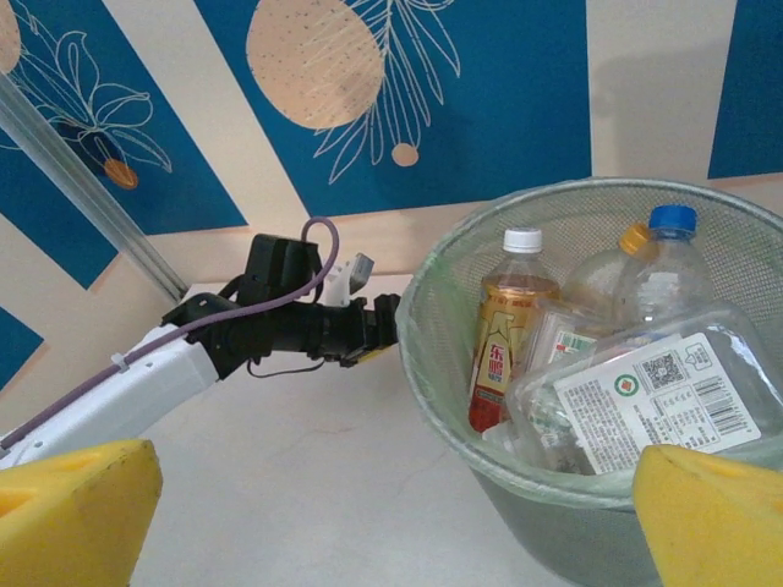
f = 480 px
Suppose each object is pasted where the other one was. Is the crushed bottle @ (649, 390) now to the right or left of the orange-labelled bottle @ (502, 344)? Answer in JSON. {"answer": "left"}
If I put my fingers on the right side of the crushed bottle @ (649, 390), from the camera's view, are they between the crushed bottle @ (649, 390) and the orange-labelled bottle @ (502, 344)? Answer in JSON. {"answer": "no"}
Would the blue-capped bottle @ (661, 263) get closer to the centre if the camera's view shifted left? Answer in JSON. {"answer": "no"}
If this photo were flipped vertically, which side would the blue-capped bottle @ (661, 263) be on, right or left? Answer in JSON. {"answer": "right"}
